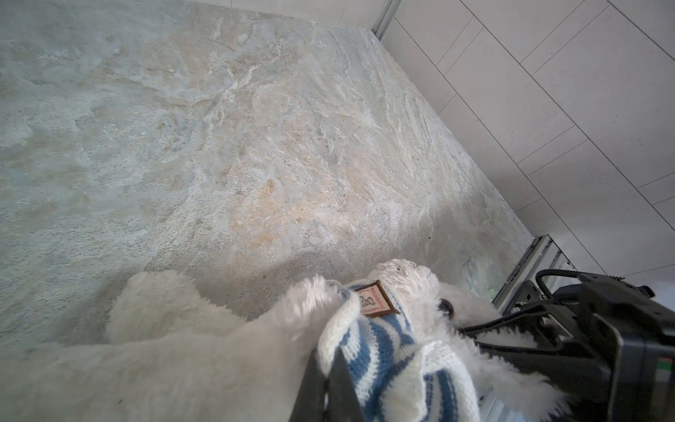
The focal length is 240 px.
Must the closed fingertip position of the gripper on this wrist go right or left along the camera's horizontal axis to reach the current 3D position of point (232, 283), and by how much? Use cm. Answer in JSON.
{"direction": "left", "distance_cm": 9.9}

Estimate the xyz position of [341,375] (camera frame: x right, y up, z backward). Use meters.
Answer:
(0.005, -0.044, -0.074)

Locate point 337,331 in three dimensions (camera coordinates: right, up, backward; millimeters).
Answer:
(5, -39, -92)

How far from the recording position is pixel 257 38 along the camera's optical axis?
463 millimetres

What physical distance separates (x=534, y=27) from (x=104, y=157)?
0.799 meters

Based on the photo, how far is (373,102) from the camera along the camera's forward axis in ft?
1.747

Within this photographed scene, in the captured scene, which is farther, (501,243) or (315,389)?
(501,243)

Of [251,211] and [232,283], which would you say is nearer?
[232,283]

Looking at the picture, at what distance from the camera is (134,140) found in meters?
0.278

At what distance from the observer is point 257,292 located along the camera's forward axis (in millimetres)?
260

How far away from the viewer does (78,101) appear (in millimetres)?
272

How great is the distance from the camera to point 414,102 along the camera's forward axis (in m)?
0.619

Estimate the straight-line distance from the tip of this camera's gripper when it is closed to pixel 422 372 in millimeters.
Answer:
42

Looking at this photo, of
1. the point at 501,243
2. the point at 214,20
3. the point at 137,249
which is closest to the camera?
the point at 137,249

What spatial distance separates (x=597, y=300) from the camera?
0.135 m

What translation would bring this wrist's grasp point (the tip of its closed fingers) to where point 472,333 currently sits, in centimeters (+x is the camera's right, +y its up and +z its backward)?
(10.7, -2.2, -7.5)

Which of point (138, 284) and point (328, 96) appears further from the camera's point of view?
point (328, 96)

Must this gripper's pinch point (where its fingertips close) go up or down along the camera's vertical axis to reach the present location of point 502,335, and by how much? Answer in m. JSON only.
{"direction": "down", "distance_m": 0.021}

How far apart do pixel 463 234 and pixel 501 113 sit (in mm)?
354

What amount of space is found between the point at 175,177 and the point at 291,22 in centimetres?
47.7

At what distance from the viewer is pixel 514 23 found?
52.5 centimetres

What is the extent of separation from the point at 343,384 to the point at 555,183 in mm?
736

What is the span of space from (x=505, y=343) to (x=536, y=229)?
62.0 cm

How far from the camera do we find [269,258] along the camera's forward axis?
0.281 metres

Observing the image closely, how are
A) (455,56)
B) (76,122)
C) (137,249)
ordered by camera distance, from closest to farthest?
1. (137,249)
2. (76,122)
3. (455,56)

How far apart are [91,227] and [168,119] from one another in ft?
0.511

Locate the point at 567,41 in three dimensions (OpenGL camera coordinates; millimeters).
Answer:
(488, 346, -478)
